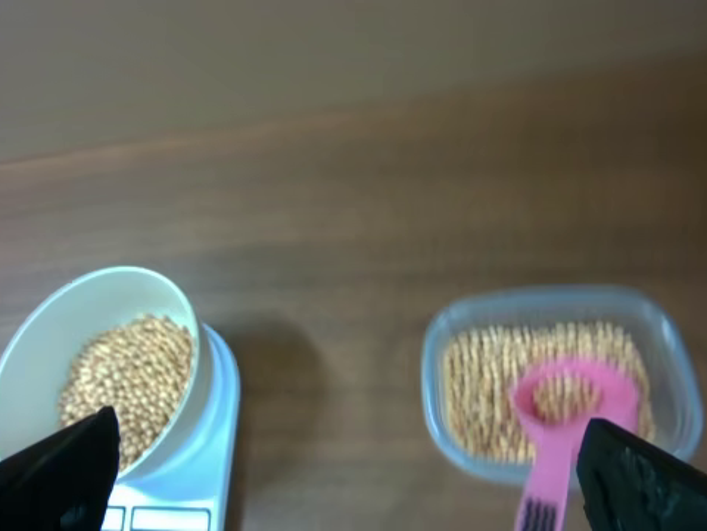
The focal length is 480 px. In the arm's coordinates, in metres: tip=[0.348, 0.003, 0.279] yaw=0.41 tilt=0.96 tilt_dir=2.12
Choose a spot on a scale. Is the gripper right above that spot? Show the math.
Scale: pixel (176, 500)
Spot straight below the gripper: (428, 508)
Error right in the image ≈ -0.191 m
Error up in the image ≈ 0.005 m
Image right, in the arm's axes = (cos(yaw), sin(yaw)) = (cos(0.41), sin(0.41)) = (0.917, 0.399)
Image up, in the arm's axes = (-sin(yaw), cos(yaw)) = (-0.399, 0.917)
Move = error right * image right + error up * image up = -0.191 * (0.917, 0.399) + 0.005 * (-0.399, 0.917) = (-0.177, -0.072) m
Goal = tip + move = (0.348, 0.003) + (-0.177, -0.072) = (0.171, -0.069) m
Distance to move = sqrt((-0.177)^2 + (-0.072)^2) = 0.191 m
Lined up (within 0.02 m)? 0.191 >= 0.02, so no
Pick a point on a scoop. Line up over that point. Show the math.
Scoop: pixel (556, 437)
Spot straight below the gripper: (428, 508)
Error right in the image ≈ 0.083 m
Error up in the image ≈ 0.035 m
Image right, in the arm's axes = (cos(yaw), sin(yaw)) = (cos(0.41), sin(0.41)) = (0.917, 0.399)
Image up, in the arm's axes = (-sin(yaw), cos(yaw)) = (-0.399, 0.917)
Move = error right * image right + error up * image up = 0.083 * (0.917, 0.399) + 0.035 * (-0.399, 0.917) = (0.062, 0.065) m
Goal = tip + move = (0.348, 0.003) + (0.062, 0.065) = (0.410, 0.068) m
Distance to move = sqrt(0.062^2 + 0.065^2) = 0.090 m
Already lined up (within 0.02 m)? 0.090 >= 0.02, so no
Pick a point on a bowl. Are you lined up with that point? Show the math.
Bowl: pixel (117, 294)
Spot straight below the gripper: (428, 508)
Error right in the image ≈ -0.241 m
Error up in the image ≈ 0.157 m
Image right, in the arm's axes = (cos(yaw), sin(yaw)) = (cos(0.41), sin(0.41)) = (0.917, 0.399)
Image up, in the arm's axes = (-sin(yaw), cos(yaw)) = (-0.399, 0.917)
Move = error right * image right + error up * image up = -0.241 * (0.917, 0.399) + 0.157 * (-0.399, 0.917) = (-0.284, 0.048) m
Goal = tip + move = (0.348, 0.003) + (-0.284, 0.048) = (0.064, 0.051) m
Distance to move = sqrt((-0.284)^2 + 0.048^2) = 0.288 m
Lined up (within 0.02 m)? 0.288 >= 0.02, so no
